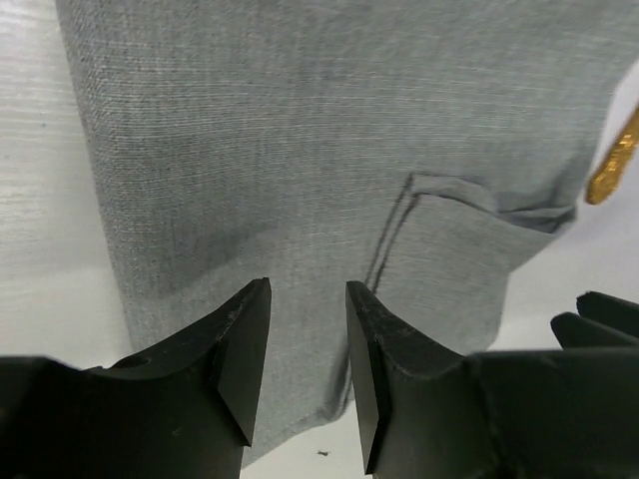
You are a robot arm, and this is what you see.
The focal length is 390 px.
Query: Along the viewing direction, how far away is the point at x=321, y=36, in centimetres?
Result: About 14.4 centimetres from the camera.
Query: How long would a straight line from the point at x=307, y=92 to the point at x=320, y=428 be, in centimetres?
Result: I get 21.6 centimetres.
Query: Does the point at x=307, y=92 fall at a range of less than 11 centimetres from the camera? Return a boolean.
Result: False
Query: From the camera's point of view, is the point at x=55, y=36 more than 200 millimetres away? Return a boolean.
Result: False
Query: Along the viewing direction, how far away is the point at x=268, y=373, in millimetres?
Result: Estimated at 214 millimetres.
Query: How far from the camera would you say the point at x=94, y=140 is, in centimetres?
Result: Roughly 13.0 centimetres from the viewpoint.
